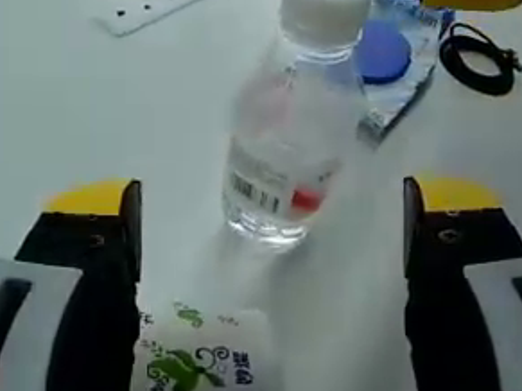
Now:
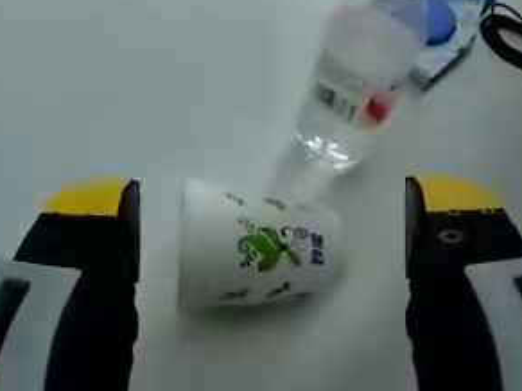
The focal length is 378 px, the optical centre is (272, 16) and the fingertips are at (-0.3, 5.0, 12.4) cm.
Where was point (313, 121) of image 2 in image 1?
[236, 207]
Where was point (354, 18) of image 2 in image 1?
[265, 96]
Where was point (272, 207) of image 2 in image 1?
[187, 323]
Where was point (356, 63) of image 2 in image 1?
[271, 154]
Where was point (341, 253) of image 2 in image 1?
[275, 366]
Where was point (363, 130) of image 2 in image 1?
[295, 217]
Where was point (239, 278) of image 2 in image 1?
out of view
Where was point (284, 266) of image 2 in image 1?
[204, 388]
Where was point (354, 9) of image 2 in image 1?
[266, 83]
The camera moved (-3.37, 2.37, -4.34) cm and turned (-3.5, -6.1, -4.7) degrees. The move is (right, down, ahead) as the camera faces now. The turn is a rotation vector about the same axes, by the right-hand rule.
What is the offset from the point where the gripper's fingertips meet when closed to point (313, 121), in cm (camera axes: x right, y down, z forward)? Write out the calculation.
Same point in image 1: (236, 207)
Lens distortion: too large to triangulate
Estimated depth ≈ 23.5 cm
Right of the camera ≈ 2.6 cm
Down from the camera ≈ 6.7 cm
Offset = (right, down, depth) − fingertips = (2.6, 6.7, 23.5) − (-0.3, 5.0, 12.4) = (2.9, 1.7, 11.1) cm
Would the fingertips close on that exact spot? no
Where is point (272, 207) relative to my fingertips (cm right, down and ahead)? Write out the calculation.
Same point in image 1: (187, 323)
Lens distortion: too large to triangulate
Estimated depth ≈ 17.0 cm
Right of the camera ≈ 0.0 cm
Down from the camera ≈ 9.5 cm
Offset = (right, down, depth) − fingertips = (0.0, 9.5, 17.0) − (-0.3, 5.0, 12.4) = (0.3, 4.5, 4.6) cm
Would the fingertips close on that exact spot? no
